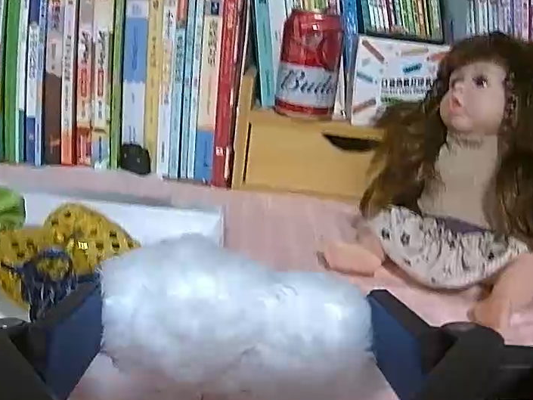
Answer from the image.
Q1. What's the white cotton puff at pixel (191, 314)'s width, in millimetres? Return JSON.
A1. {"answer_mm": 33}

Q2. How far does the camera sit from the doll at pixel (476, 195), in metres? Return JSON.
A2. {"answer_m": 0.435}

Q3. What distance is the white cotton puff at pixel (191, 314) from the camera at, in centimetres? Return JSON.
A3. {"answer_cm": 12.6}

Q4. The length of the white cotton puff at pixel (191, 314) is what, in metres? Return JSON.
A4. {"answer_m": 0.065}

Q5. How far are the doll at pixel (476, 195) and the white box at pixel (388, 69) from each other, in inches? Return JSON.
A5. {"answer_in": 7.8}

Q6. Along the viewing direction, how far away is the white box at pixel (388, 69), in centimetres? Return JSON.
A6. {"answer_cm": 58.4}

